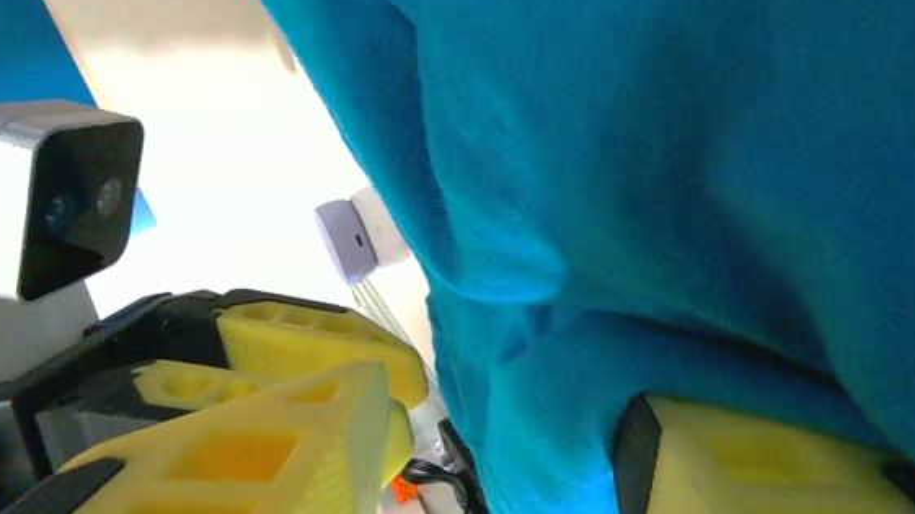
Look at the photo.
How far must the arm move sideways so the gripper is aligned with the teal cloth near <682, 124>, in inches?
My estimate is 0.7 in to the right.
